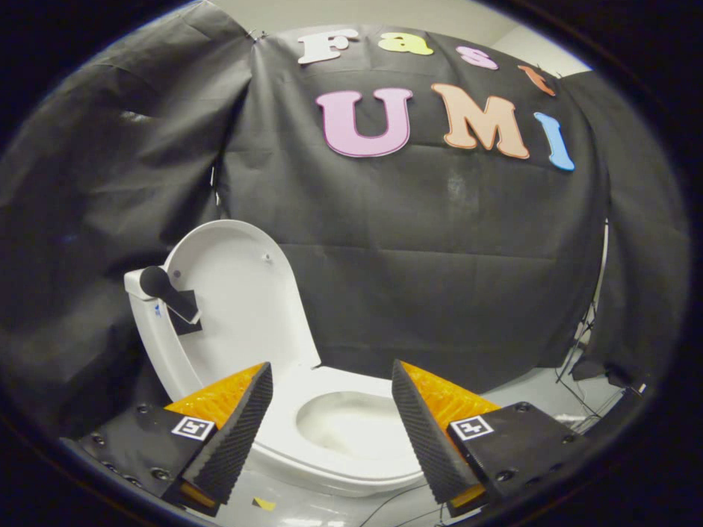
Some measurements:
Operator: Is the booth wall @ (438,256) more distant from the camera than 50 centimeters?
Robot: yes
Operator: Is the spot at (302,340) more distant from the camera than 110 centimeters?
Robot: no
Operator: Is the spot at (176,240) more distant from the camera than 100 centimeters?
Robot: no
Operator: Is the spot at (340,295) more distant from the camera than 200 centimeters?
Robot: no
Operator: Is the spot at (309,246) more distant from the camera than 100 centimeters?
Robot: no
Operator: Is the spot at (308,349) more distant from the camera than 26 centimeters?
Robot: yes
